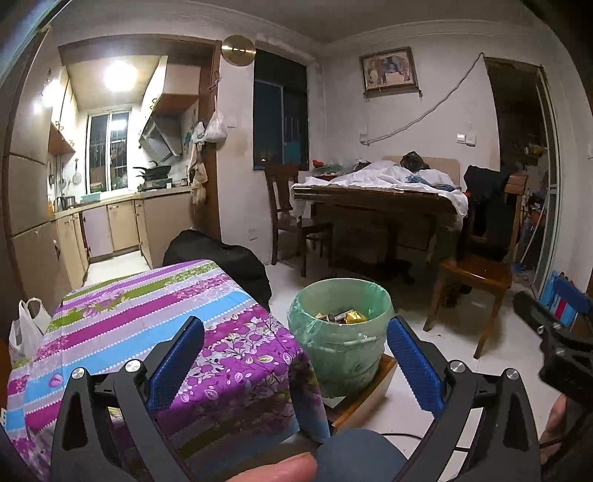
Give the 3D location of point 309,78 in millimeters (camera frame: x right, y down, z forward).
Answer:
(154, -2043, 2084)

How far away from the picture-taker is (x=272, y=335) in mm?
375

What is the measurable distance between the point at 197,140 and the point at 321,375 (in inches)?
69.42

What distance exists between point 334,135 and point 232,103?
1199mm

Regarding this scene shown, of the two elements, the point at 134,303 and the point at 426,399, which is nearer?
the point at 426,399

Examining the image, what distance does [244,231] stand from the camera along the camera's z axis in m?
1.91

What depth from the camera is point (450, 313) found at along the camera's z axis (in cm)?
117.2

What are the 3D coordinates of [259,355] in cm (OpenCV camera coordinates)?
(-5.7, 15.8, 32.5)

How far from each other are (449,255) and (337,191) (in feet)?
3.29

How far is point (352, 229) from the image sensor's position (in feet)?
5.06

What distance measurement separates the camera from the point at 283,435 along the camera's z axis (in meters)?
0.34

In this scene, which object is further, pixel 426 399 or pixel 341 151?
pixel 341 151

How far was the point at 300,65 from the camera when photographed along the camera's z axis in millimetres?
1972

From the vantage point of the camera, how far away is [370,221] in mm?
1102

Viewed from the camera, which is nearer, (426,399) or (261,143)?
(426,399)

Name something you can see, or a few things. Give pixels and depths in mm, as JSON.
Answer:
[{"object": "counter", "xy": [168, 192], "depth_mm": 1623}]

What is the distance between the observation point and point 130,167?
2711mm

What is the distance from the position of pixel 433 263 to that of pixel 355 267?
64.9cm
